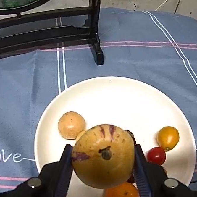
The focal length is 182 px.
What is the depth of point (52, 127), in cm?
28.4
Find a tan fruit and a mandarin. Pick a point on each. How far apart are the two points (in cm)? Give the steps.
Tan fruit: pixel (72, 124), depth ≈ 27.5 cm
Mandarin: pixel (121, 195), depth ≈ 21.0 cm
Gap across the image ≈ 11.1 cm
Depth gap = 27.5 - 21.0 = 6.5 cm
Distance = sqrt(gap across the image^2 + depth gap^2) = sqrt(11.1^2 + 6.5^2) = 12.9 cm
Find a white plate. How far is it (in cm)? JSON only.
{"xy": [117, 94], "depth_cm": 34.0}
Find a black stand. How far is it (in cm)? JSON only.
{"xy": [25, 38], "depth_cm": 38.4}
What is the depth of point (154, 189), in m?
0.07
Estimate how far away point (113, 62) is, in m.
0.42
